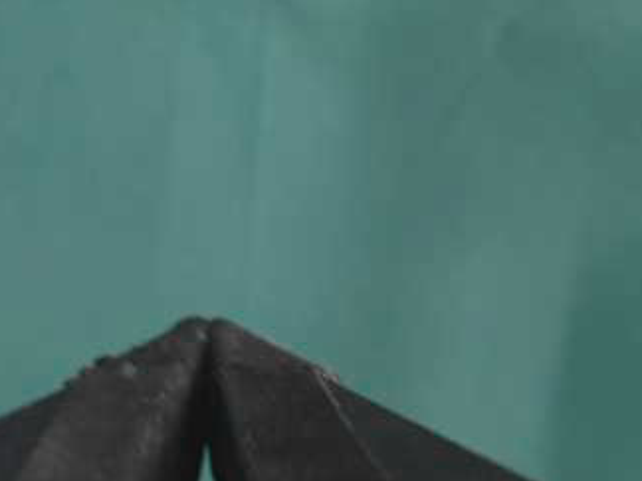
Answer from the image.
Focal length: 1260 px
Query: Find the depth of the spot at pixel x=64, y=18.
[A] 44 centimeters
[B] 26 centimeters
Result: [A] 44 centimeters
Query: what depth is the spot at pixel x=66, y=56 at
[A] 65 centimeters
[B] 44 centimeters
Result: [B] 44 centimeters
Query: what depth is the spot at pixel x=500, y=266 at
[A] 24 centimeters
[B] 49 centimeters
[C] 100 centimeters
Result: [B] 49 centimeters
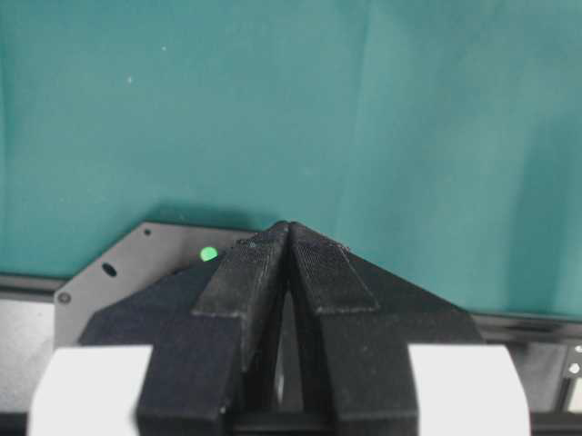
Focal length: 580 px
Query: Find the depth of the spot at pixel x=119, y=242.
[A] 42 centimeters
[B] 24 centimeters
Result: [A] 42 centimeters
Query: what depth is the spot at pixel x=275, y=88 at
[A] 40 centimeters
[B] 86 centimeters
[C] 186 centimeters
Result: [A] 40 centimeters
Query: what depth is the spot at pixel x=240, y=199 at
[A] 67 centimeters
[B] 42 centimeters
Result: [B] 42 centimeters
